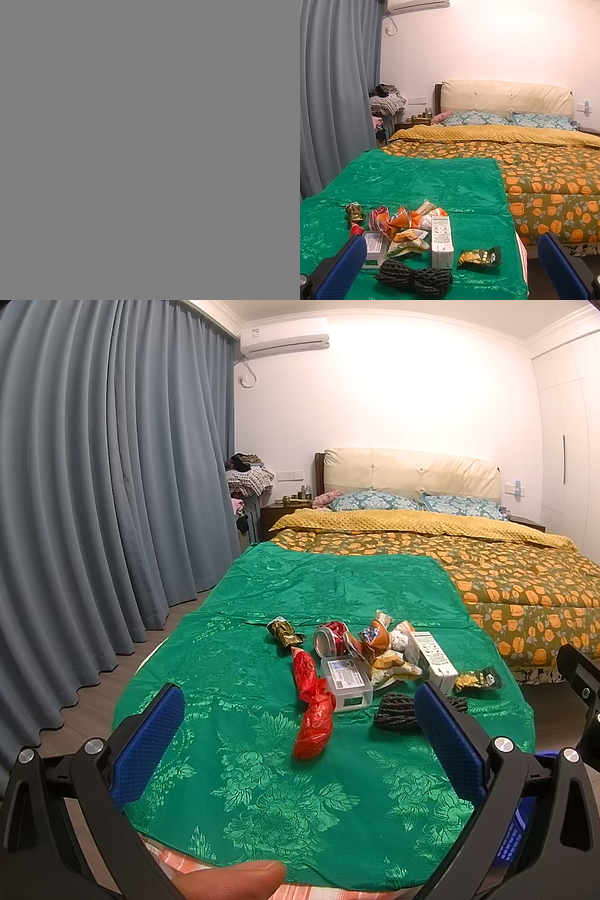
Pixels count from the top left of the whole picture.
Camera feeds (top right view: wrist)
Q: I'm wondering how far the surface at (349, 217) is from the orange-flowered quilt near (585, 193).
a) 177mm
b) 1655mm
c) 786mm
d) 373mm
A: c)
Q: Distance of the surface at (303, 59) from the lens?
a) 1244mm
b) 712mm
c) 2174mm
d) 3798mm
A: a)
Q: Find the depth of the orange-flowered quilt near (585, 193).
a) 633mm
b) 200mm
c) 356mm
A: a)
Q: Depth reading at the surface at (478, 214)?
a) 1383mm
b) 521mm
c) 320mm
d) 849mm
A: b)
